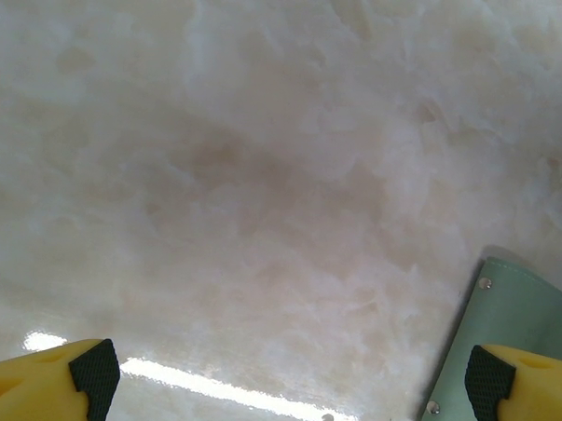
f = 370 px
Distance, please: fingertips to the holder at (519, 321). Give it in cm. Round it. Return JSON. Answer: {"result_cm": 16}
